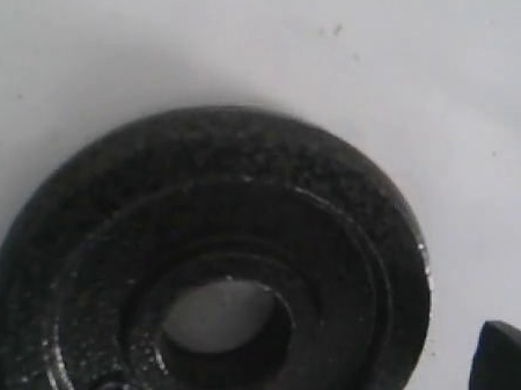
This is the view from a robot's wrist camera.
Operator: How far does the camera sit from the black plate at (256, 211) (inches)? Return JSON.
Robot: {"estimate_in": 4}
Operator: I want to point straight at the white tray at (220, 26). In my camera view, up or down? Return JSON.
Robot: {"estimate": "up"}
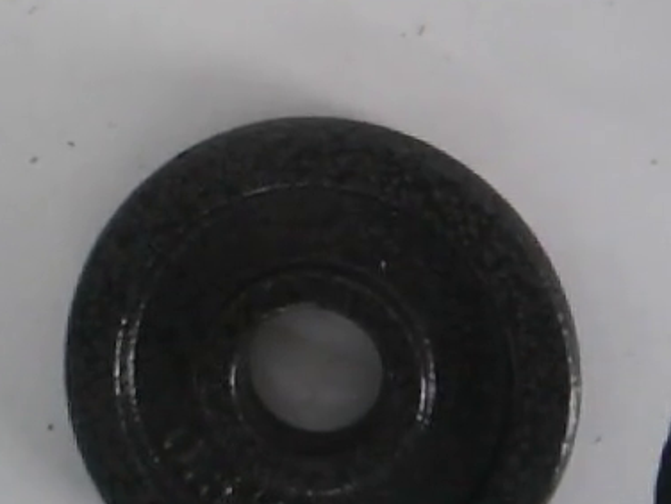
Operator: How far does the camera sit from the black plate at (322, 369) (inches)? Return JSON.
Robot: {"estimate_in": 7}
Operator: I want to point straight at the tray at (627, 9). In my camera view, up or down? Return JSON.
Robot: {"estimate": "up"}
